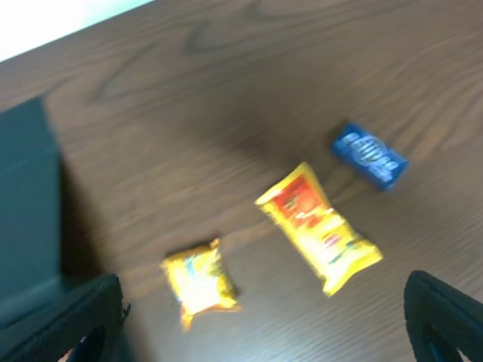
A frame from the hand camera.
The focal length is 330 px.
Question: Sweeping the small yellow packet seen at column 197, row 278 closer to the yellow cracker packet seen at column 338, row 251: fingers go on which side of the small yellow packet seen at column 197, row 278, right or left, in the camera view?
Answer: Left.

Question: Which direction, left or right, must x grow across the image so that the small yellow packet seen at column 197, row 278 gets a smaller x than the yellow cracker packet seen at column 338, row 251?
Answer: Right.

